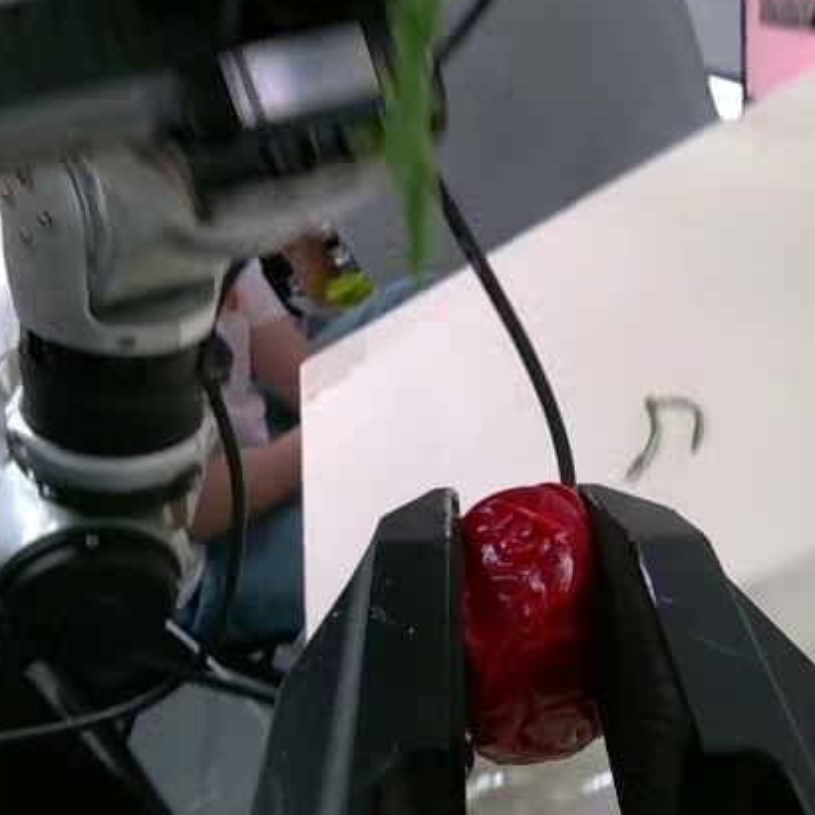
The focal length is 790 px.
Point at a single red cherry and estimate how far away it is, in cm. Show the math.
Location: (525, 621)
Edges: (525, 488), (534, 762)
Apparent span = √((534 − 525)² + (762 − 488)²) = 274 px
Physical span ≈ 3.0 cm
Distance from the camera = focal length × physical span / apparent span = 790 × 3.0 / 274 = 8.6 cm
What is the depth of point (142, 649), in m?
0.285
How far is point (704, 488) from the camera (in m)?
0.314
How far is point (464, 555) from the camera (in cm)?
8.5
